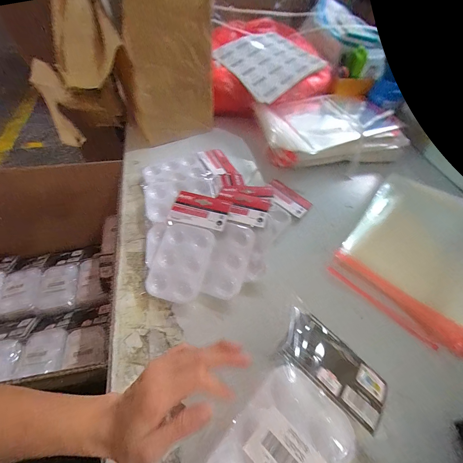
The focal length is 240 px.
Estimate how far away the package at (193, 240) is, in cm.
40.3
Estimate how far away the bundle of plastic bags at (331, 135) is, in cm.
62.5
